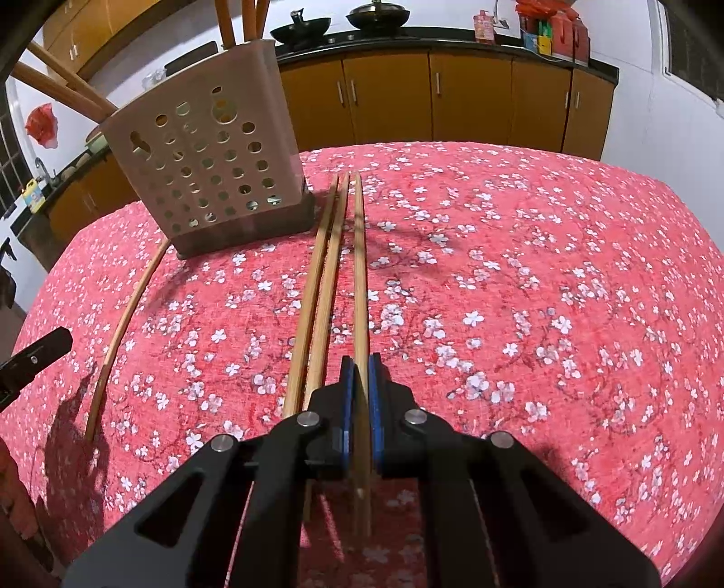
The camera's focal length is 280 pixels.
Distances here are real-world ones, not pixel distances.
The spot at pixel (502,130) lies at a distance from the spot at pixel (331,516) of about 158 cm.
Between the spot at pixel (502,130) and the spot at pixel (267,276), the lens is nearest to the spot at pixel (267,276).
The estimated depth of the spot at pixel (540,89) from the camera is 90 cm.
When the spot at pixel (331,516) and the spot at pixel (359,253) are compared by distance to the camera, the closer is the spot at pixel (331,516).
From the camera's viewpoint, the closer of the spot at pixel (431,78) and the spot at pixel (145,403) is the spot at pixel (145,403).
A string stretched from the spot at pixel (431,78) to the spot at pixel (540,89) would measure 60 cm.
